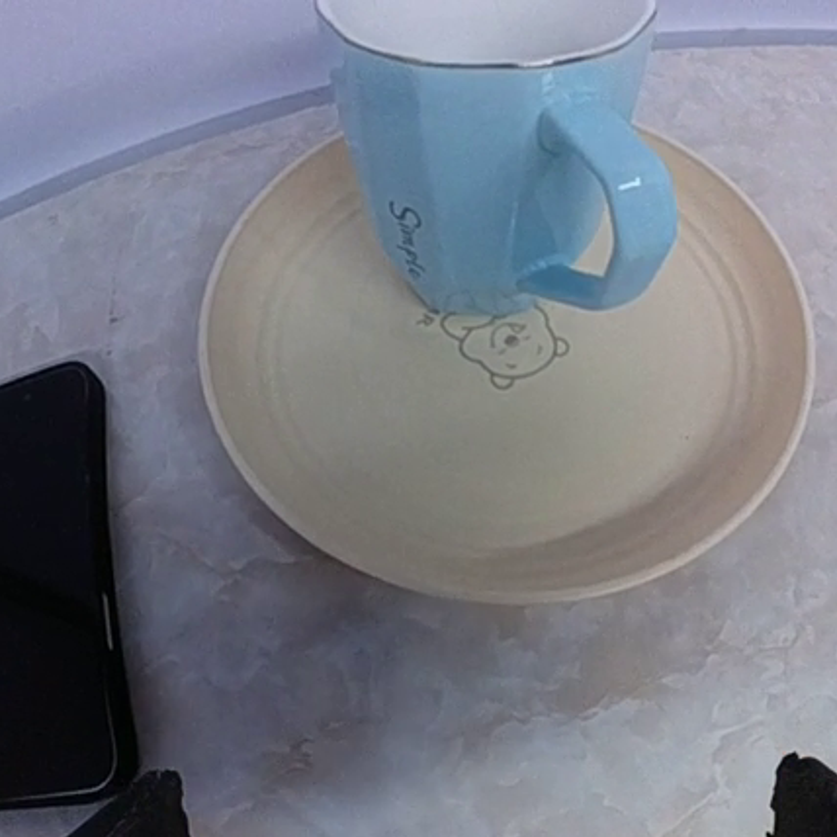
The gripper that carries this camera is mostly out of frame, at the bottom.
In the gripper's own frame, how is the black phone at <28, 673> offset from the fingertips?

Left: 13.8 cm, then down: 4.7 cm, then forward: 7.0 cm.

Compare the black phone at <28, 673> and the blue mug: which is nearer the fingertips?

The blue mug.

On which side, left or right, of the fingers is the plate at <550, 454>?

Right.

